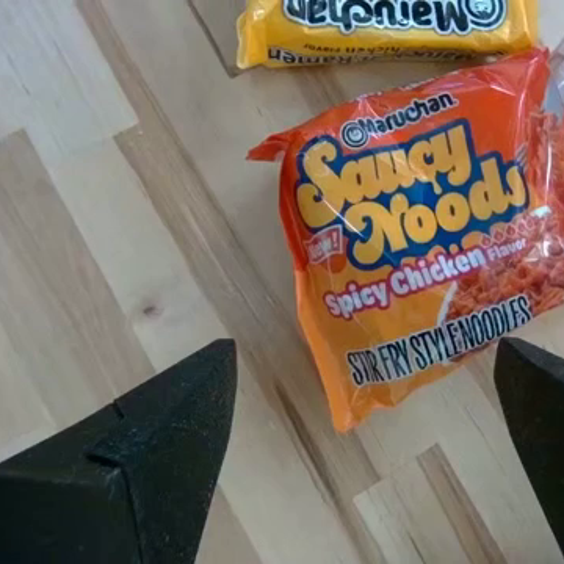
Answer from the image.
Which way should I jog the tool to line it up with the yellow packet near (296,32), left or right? Left
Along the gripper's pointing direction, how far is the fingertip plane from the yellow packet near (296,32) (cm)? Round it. 13 cm
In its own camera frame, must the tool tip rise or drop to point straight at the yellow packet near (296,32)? Up
